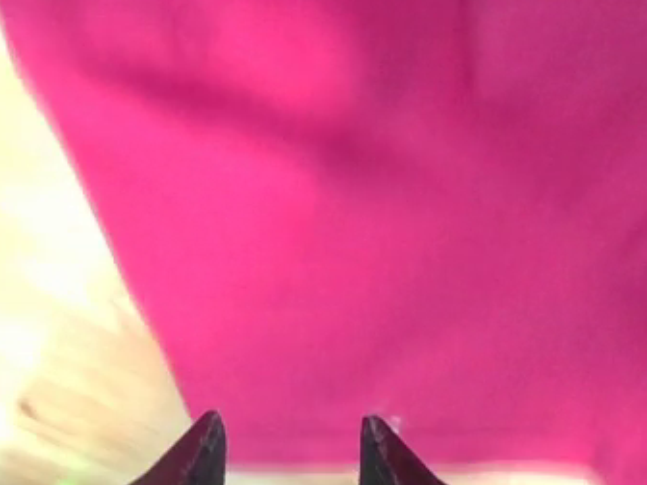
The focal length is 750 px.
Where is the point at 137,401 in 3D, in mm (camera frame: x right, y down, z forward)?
(-67, 57, 263)

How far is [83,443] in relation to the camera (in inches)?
11.27

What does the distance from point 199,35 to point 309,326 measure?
0.094 metres

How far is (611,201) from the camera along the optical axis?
180mm

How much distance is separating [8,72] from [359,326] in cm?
11.5

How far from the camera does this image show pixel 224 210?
0.197 meters

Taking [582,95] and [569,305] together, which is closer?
[582,95]

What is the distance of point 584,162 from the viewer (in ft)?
0.573

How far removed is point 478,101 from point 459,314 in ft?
0.218

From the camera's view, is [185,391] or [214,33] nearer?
[214,33]

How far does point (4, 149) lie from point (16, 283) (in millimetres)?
52

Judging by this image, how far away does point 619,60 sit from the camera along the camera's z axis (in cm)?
16.0

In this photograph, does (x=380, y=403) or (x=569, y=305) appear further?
(x=380, y=403)

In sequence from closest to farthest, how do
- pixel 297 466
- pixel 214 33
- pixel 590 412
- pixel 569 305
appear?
pixel 214 33 → pixel 569 305 → pixel 590 412 → pixel 297 466

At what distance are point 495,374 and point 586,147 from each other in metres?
0.081

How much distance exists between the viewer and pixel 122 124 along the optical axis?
180 mm

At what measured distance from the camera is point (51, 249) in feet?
0.720

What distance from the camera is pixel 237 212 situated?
197mm

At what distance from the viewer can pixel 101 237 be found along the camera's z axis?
0.213 meters

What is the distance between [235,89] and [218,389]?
115 millimetres

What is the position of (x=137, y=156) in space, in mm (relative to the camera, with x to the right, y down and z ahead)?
(-46, -21, 187)

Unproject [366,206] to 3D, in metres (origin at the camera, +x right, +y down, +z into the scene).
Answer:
(0.011, -0.008, 0.191)

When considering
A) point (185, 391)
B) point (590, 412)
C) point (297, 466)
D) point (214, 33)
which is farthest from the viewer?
point (297, 466)
